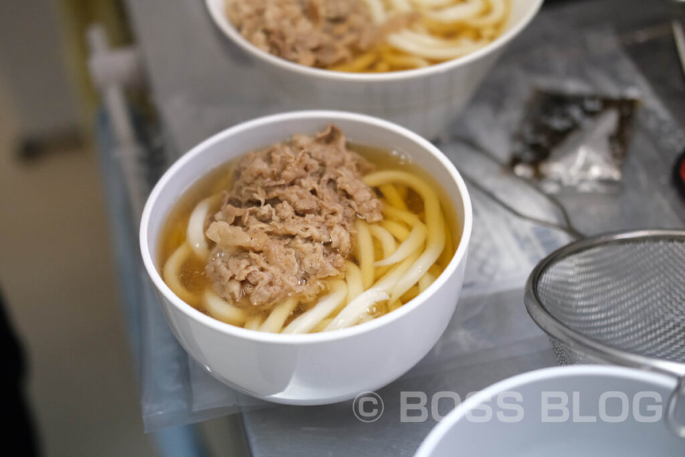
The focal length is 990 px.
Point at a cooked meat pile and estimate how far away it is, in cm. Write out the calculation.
Pixel: (289, 219)
Opposite edges: (224, 296), (348, 150)
Apparent span = √((348 - 224)² + (296 - 150)²) = 192 px
Physical span ≈ 9.5 cm
Depth = focal length · physical span / apparent span = 990 · 9.5 / 192 = 49.0 cm
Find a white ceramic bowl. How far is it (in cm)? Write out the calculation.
Pixel: (308, 352)
Opposite edges: (209, 138), (381, 385)
Apparent span = √((381 - 209)² + (385 - 138)²) = 301 px
Physical span ≈ 13.5 cm
Depth = focal length · physical span / apparent span = 990 · 13.5 / 301 = 44.4 cm
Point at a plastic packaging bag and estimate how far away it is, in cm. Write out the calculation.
Pixel: (574, 141)
Opposite edges: (512, 158), (631, 124)
Apparent span = √((631 - 512)² + (158 - 124)²) = 124 px
Physical span ≈ 7.5 cm
Depth = focal length · physical span / apparent span = 990 · 7.5 / 124 = 59.9 cm
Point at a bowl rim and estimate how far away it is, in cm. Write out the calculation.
Pixel: (320, 335)
Opposite edges: (142, 247), (471, 211)
Apparent span = √((471 - 142)² + (247 - 211)²) = 331 px
Physical span ≈ 15.2 cm
Depth = focal length · physical span / apparent span = 990 · 15.2 / 331 = 45.5 cm
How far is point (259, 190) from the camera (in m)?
0.496
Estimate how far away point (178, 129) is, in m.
0.638
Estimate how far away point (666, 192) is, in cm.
57.2
